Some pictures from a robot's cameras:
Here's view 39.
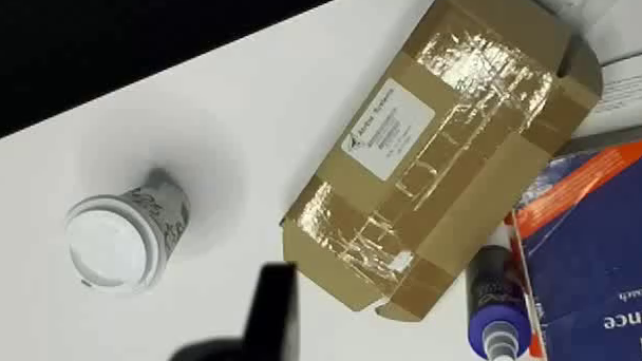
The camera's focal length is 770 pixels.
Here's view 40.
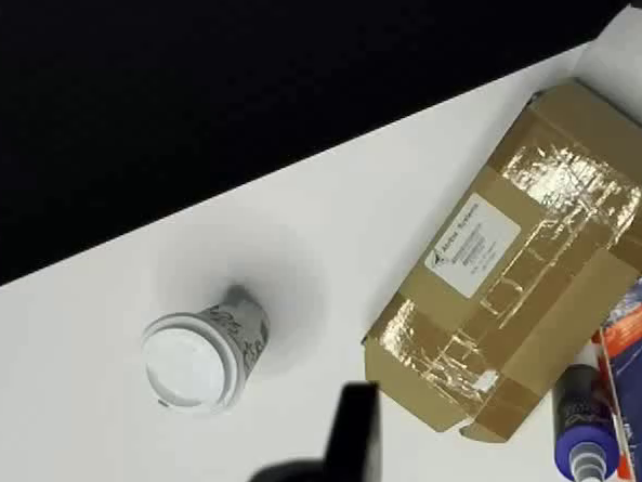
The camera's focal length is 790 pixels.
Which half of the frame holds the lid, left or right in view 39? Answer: left
